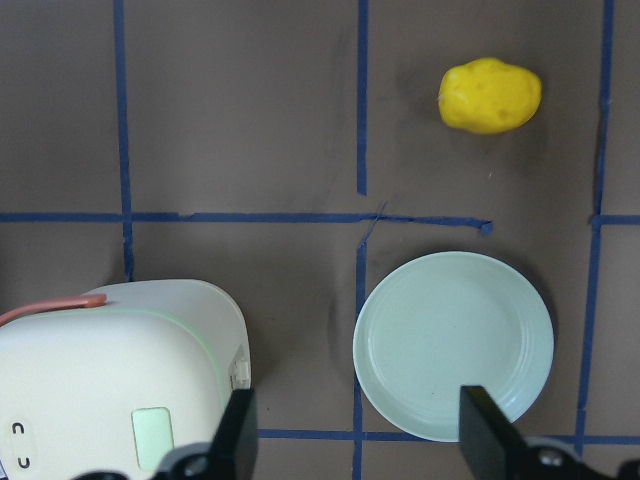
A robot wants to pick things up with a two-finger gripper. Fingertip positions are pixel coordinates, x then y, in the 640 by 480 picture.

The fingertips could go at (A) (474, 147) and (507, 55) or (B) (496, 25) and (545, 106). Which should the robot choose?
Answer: A

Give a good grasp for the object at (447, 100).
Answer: [[469, 143], [500, 54]]

